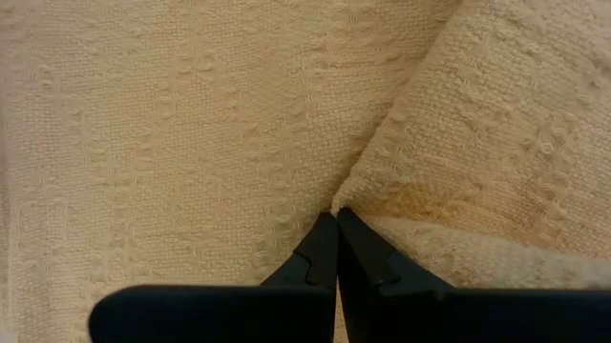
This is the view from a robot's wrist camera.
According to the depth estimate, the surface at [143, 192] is 0.124 m from the camera.
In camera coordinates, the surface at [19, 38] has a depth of 0.121 m.
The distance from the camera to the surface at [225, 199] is 0.122 m.
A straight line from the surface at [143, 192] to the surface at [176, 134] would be 0.027 m long.
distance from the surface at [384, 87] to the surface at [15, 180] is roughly 0.152 m
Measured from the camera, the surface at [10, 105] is 0.122 m away.
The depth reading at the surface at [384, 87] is 0.116 m.
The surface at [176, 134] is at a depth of 0.124 m.
